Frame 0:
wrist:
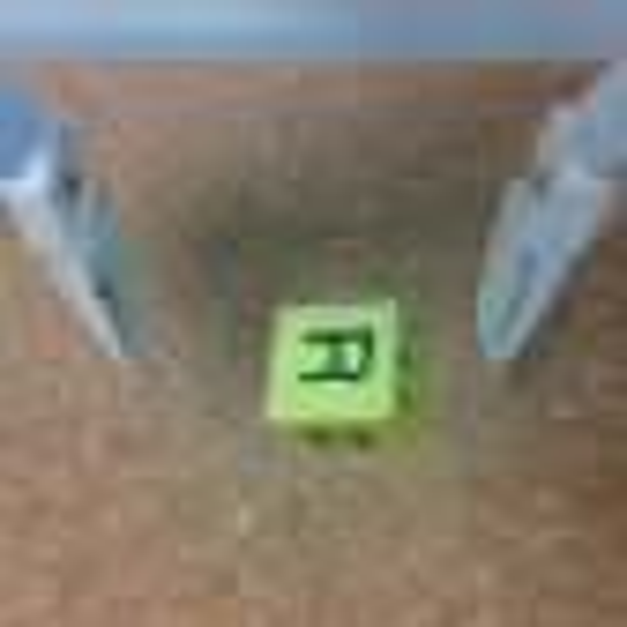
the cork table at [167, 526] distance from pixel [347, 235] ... 4 inches
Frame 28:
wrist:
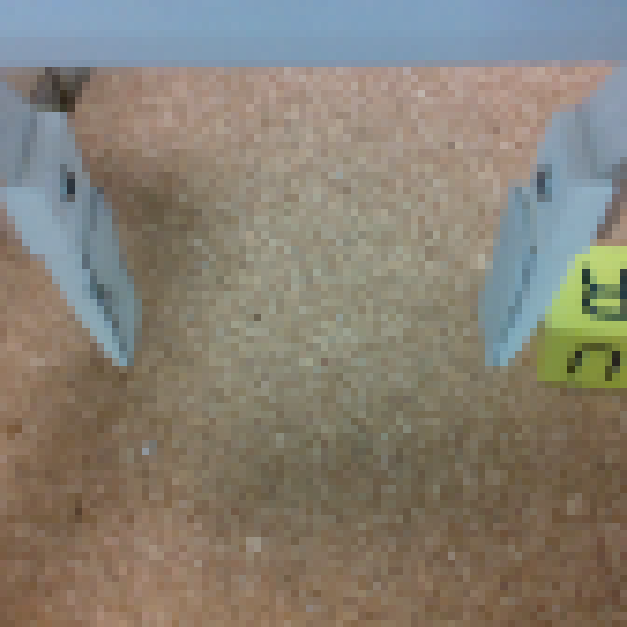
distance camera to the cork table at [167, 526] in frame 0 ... 9 inches
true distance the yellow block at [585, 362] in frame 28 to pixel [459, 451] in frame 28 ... 2 inches
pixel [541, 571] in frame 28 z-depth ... 9 inches
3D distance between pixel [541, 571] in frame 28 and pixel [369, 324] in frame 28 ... 4 inches
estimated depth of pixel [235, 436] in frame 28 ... 11 inches
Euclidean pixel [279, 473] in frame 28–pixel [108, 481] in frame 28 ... 2 inches
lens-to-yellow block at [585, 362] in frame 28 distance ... 10 inches
